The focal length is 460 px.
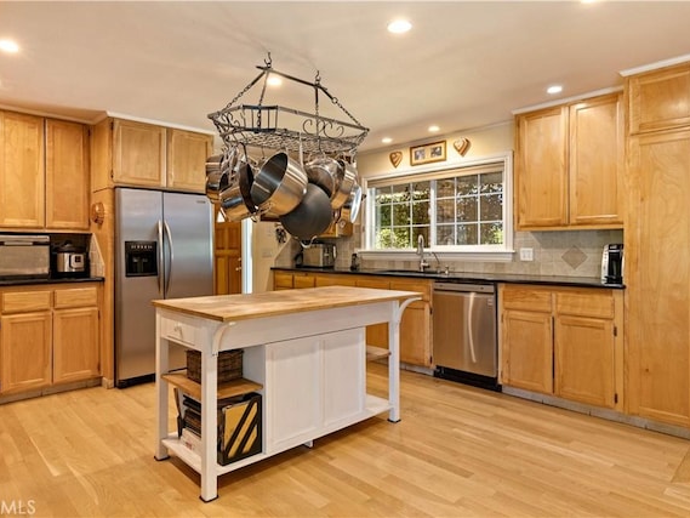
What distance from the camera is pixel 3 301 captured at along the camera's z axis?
134 inches

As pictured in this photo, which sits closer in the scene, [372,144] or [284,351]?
[284,351]

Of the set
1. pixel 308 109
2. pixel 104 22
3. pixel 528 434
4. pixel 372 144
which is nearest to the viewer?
pixel 104 22

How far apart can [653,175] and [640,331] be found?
101 centimetres

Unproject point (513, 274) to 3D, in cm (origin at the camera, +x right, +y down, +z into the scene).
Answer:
(152, 14, 420)

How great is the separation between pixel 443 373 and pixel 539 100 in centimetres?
240

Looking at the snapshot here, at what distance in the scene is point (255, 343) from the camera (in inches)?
90.9

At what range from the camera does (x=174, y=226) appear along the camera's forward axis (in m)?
4.09

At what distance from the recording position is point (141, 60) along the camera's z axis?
2726 millimetres

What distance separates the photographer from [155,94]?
10.9 feet

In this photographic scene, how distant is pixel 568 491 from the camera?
2.24m

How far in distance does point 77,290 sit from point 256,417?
234cm

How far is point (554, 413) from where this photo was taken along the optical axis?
11.0ft

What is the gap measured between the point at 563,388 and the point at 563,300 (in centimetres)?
65

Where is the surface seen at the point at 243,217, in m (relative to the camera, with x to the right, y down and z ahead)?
(-0.56, -0.23, 2.49)

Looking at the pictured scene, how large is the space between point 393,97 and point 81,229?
9.63 ft

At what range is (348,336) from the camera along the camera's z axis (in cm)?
280

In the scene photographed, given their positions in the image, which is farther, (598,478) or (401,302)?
(401,302)

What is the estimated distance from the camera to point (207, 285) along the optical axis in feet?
14.2

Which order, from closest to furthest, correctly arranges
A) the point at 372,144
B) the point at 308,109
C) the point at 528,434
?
1. the point at 528,434
2. the point at 308,109
3. the point at 372,144

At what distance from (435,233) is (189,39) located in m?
3.16

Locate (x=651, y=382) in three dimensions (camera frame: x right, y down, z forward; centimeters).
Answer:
(197, 79, 302)

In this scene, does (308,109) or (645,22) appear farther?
(308,109)
